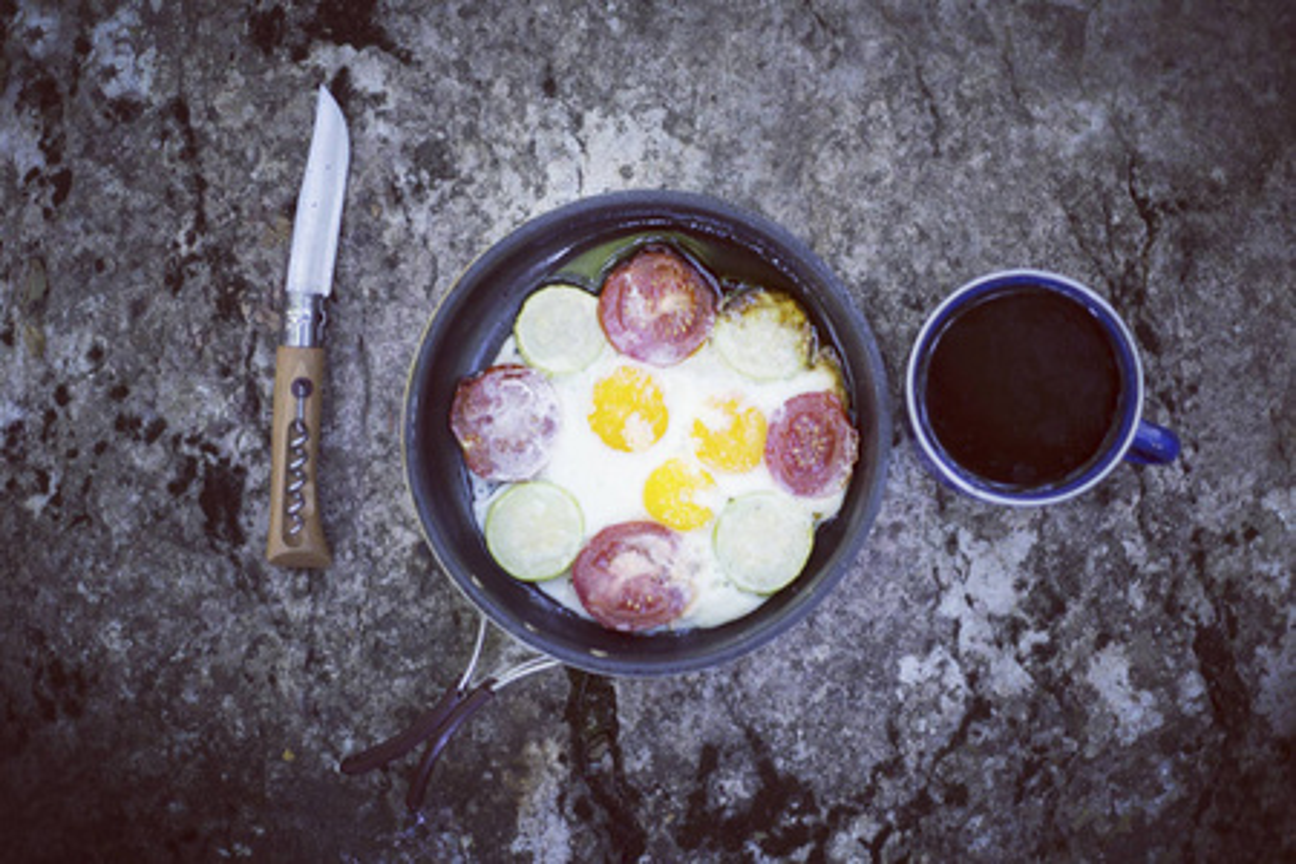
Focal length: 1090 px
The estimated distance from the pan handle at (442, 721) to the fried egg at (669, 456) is 0.151 m.
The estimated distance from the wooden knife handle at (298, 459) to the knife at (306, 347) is 0.047 m.
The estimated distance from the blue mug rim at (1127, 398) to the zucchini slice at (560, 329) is 0.215 m.
